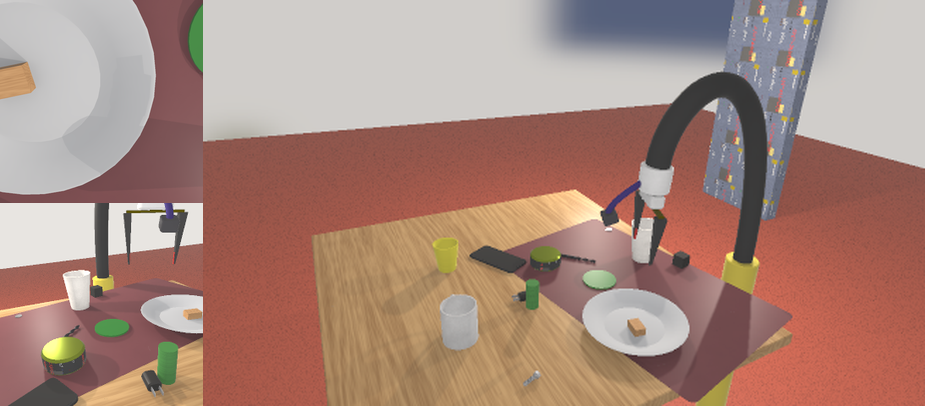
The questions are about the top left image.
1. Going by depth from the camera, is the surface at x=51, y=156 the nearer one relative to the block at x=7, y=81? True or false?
False.
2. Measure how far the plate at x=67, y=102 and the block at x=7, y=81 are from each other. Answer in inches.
Estimated: 2.2 inches.
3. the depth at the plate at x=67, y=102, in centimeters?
I'd say 23.7 centimeters.
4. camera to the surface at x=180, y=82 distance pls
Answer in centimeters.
Estimated at 23.4 centimeters.
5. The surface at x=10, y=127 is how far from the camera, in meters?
0.247 meters from the camera.
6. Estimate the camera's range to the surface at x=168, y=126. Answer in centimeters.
Close to 25.0 centimeters.
